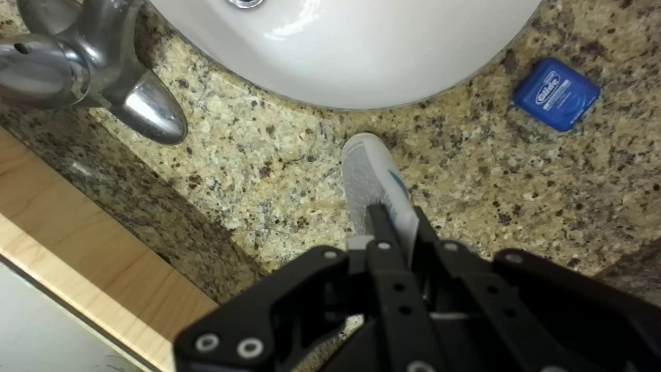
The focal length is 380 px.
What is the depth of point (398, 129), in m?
0.32
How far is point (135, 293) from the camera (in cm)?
25.7
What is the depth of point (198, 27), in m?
0.31
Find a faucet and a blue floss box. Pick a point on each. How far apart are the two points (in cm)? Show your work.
Faucet: pixel (69, 63), depth ≈ 24.8 cm
Blue floss box: pixel (556, 94), depth ≈ 28.4 cm
Difference across the image ≈ 34.0 cm
Depth difference = 28.4 − 24.8 = 3.6 cm
Straight-line distance = √(difference across the image² + depth difference²) = √(34.0² + 3.6²) = 34.2 cm
